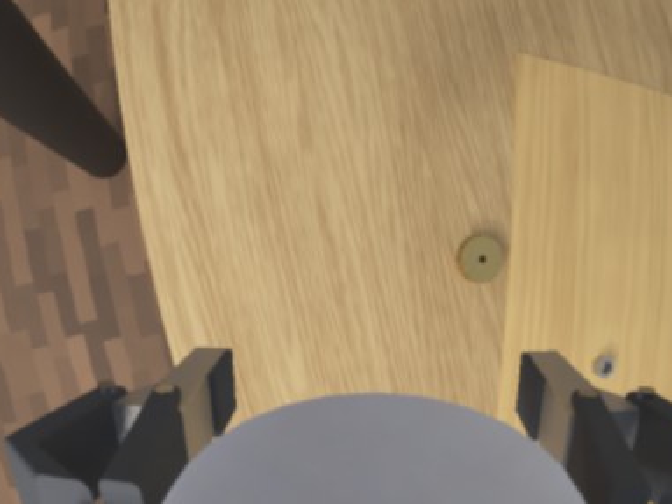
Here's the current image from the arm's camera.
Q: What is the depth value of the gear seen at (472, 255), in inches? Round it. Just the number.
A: 15
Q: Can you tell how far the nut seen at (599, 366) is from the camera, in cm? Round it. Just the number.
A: 40
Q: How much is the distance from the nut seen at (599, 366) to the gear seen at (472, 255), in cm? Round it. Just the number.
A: 14
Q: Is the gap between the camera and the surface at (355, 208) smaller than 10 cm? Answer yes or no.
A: No
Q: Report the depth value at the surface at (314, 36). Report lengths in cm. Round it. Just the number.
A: 36
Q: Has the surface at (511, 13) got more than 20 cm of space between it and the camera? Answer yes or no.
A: Yes
